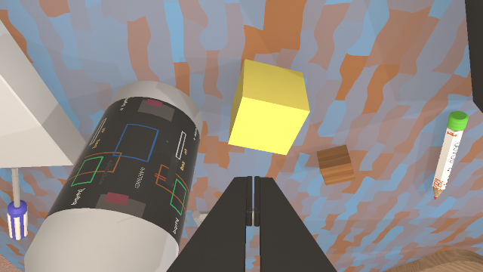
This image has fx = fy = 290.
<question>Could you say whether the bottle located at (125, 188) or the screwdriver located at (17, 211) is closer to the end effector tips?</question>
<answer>the bottle</answer>
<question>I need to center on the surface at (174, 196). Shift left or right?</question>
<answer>left</answer>
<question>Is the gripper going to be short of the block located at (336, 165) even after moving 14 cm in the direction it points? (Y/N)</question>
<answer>N</answer>
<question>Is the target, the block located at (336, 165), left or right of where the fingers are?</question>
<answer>right</answer>
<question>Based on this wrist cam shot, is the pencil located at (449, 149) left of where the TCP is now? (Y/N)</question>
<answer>N</answer>
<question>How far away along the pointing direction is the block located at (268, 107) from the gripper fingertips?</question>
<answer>4.0 cm</answer>
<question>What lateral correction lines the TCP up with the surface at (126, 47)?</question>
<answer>left by 6.8 cm</answer>
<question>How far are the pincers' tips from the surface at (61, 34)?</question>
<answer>12.6 cm</answer>
